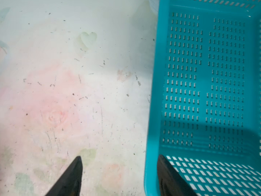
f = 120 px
Which way must you shift to be aligned with the teal basket near (154, 90): left or right? Use a full sentence.
=> To bring the tool in line with the teal basket near (154, 90), nudge it right.
How far does the arm still need to advance before the fingertips are even with the teal basket near (154, 90) in m? Use a full sentence.
=> The forward distance from the fingertips along the gripper's axis to the teal basket near (154, 90) is 0.067 metres.
